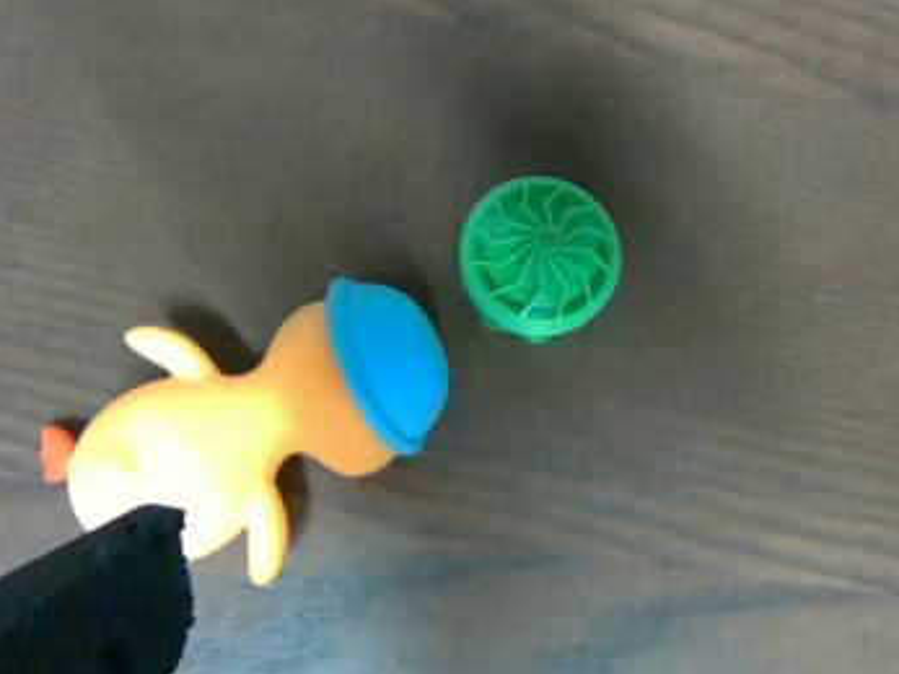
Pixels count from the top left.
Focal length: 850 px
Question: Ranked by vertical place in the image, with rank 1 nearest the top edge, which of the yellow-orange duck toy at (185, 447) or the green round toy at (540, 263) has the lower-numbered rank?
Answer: the green round toy

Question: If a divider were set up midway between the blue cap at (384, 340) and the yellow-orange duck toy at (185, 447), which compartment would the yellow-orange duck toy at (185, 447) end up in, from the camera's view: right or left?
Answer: left

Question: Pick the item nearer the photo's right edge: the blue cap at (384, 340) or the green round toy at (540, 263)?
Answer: the green round toy

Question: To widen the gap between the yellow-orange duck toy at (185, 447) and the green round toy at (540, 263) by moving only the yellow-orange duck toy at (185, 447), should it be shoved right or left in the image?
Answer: left

